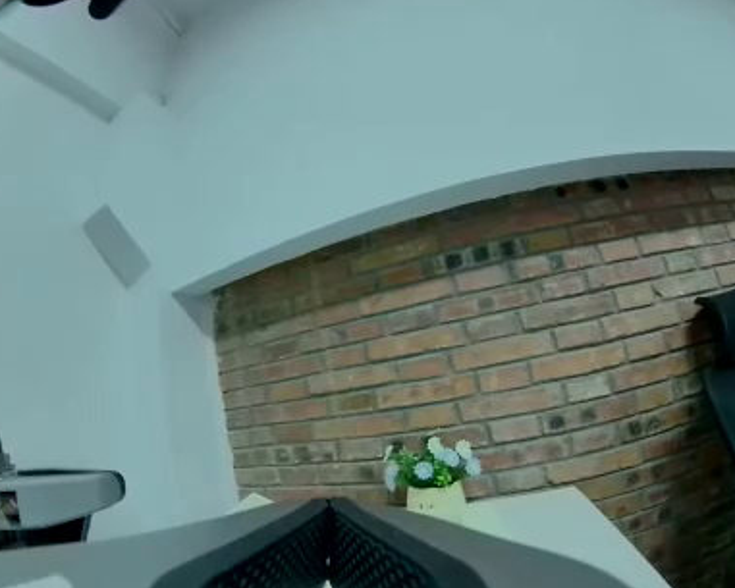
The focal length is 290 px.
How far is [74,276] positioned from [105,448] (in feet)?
1.537

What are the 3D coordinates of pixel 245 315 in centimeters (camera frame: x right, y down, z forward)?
(-35.9, 5.5, 82.0)

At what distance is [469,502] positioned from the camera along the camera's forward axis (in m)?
0.541

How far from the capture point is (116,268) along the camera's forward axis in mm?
697

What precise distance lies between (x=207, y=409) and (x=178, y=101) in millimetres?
1211

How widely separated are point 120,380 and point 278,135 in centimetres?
79.7

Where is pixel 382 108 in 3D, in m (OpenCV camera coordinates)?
(0.045, -0.458, 0.694)

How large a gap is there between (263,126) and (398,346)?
0.724 metres

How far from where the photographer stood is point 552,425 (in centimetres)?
55.0

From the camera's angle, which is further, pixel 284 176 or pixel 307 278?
pixel 307 278

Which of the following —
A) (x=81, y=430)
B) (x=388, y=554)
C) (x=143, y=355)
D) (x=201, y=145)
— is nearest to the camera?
(x=388, y=554)

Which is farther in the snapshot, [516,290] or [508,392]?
[516,290]

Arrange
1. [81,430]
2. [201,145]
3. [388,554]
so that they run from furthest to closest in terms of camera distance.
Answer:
1. [201,145]
2. [81,430]
3. [388,554]

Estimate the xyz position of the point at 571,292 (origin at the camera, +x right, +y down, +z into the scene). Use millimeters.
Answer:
(467, -21, 617)

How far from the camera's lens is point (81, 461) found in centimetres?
41.9

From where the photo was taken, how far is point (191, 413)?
0.658m

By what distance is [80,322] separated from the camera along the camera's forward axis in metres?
0.552

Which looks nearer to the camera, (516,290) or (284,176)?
(516,290)

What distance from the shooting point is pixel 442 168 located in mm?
613

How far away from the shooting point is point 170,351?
0.672 metres

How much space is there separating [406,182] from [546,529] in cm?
71.5

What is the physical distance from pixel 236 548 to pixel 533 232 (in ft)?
2.585

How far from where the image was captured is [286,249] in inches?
27.79
